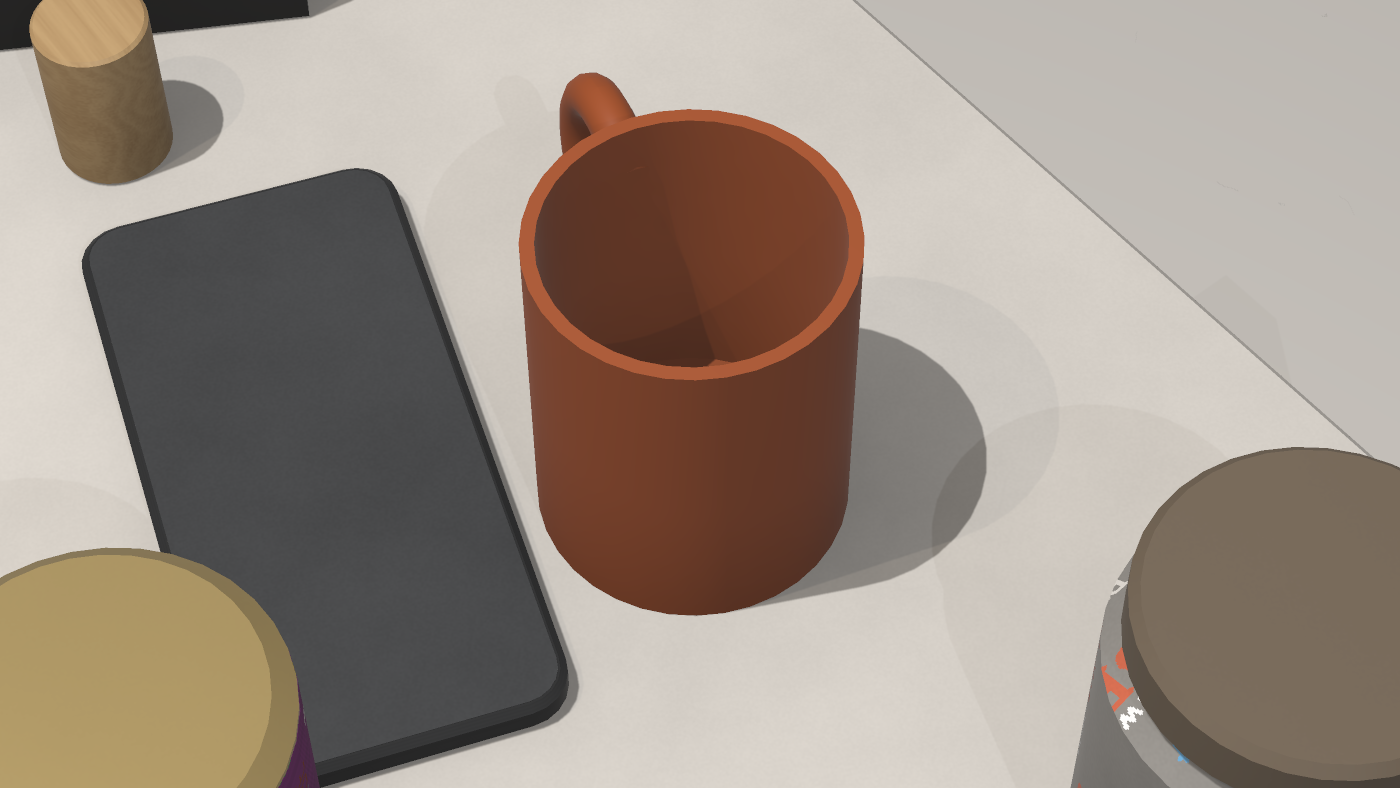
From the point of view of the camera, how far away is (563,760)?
641 mm

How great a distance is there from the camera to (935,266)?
2.347ft

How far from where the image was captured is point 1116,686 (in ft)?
1.832

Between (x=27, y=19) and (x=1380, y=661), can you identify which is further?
(x=27, y=19)

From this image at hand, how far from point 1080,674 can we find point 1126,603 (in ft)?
0.337

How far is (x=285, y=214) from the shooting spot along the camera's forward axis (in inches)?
28.11

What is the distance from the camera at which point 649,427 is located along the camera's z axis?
1.993 ft

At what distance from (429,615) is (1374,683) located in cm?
20.6

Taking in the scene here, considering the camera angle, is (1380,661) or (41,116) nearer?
(1380,661)

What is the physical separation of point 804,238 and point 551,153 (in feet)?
0.358

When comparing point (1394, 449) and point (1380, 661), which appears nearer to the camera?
point (1380, 661)

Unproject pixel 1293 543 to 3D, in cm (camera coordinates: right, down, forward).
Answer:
(10.4, 2.6, 55.4)

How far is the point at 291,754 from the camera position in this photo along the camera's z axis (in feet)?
1.667

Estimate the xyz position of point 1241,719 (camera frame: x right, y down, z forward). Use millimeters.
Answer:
(92, 55, 533)

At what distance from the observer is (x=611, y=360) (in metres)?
0.596

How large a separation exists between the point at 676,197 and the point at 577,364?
6.2 centimetres

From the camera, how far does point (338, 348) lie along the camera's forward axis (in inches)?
27.24
